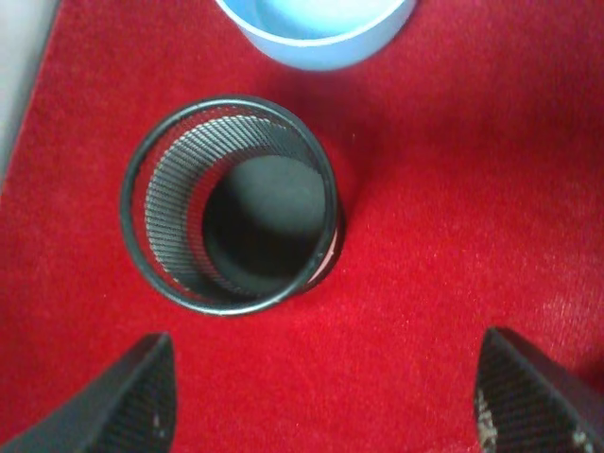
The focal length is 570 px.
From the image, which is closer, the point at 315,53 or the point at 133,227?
the point at 133,227

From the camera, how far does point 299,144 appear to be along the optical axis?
27.3 cm

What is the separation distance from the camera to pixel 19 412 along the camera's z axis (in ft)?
1.144

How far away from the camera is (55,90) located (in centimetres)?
35.4

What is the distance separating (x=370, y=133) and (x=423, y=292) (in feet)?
0.309

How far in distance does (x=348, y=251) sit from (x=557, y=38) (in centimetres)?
16.1

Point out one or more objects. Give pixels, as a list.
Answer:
- mesh cup [178, 235]

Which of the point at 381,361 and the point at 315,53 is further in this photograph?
the point at 381,361

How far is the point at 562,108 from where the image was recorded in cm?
31.2

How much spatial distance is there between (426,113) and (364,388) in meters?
0.157

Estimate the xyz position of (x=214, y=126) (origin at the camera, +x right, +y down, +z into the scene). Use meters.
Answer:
(-0.040, -0.045, 0.261)

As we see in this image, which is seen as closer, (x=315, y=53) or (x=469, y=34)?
(x=315, y=53)

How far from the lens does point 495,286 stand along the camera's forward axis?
31.4 centimetres

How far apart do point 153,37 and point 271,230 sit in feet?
0.454

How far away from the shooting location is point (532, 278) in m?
0.312

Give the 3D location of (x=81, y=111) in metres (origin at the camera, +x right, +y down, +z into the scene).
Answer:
(-0.133, -0.070, 0.351)

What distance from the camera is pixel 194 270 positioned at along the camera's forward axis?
0.921 feet

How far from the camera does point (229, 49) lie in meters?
0.339
